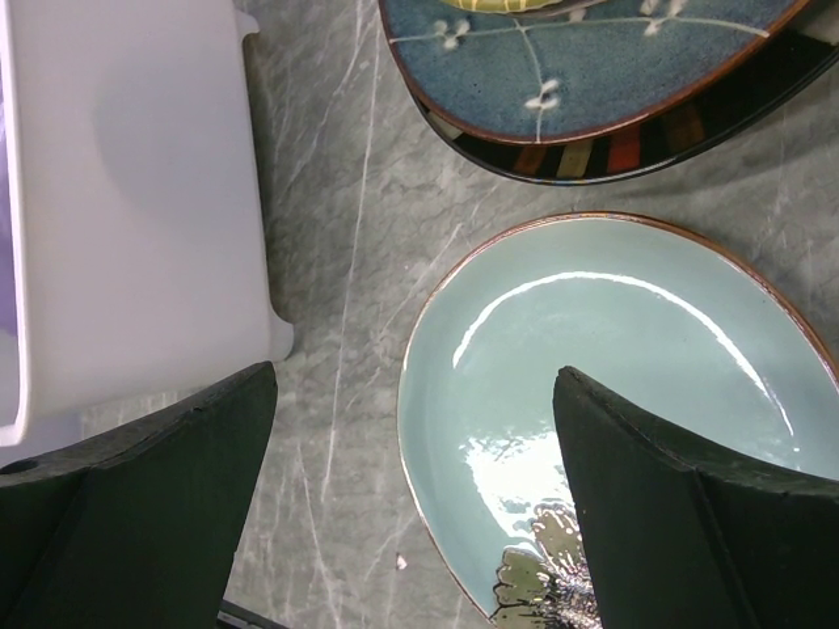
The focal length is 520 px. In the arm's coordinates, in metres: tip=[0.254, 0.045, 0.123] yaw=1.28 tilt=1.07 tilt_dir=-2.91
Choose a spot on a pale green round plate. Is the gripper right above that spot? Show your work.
Pale green round plate: pixel (631, 300)
Where the gripper would land: (590, 351)
Error right in the picture ~ 0.019 m
Error up in the picture ~ 0.022 m
Picture right, in the arm's axes = (cos(yaw), sin(yaw)) = (cos(1.28), sin(1.28)) = (0.287, 0.958)
Picture up, in the arm's axes = (-sin(yaw), cos(yaw)) = (-0.958, 0.287)
Move = error right * picture right + error up * picture up = 0.019 * (0.287, 0.958) + 0.022 * (-0.958, 0.287) = (-0.016, 0.025) m
New position = tip + move = (0.254, 0.045) + (-0.016, 0.025) = (0.238, 0.070) m
Length of the move = sqrt((-0.016)**2 + 0.025**2) = 0.030 m
Lined up (within 0.02 m)? 0.030 >= 0.02, so no
